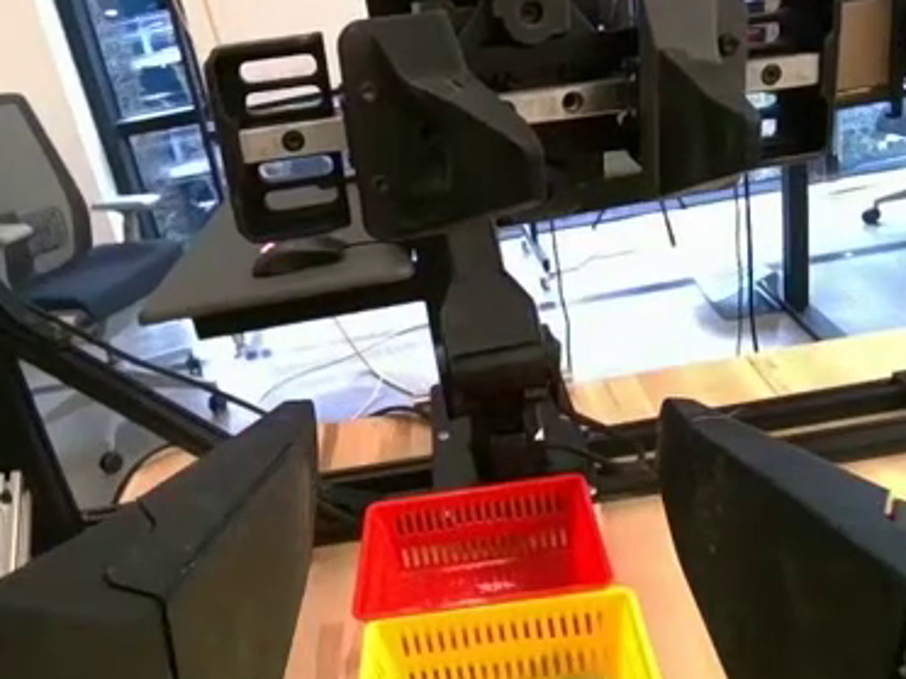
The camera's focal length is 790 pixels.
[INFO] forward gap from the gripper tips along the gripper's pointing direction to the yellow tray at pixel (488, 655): 25.3 centimeters
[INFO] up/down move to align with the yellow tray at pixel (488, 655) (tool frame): 29.6 centimeters down
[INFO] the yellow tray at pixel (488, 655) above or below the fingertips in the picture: below
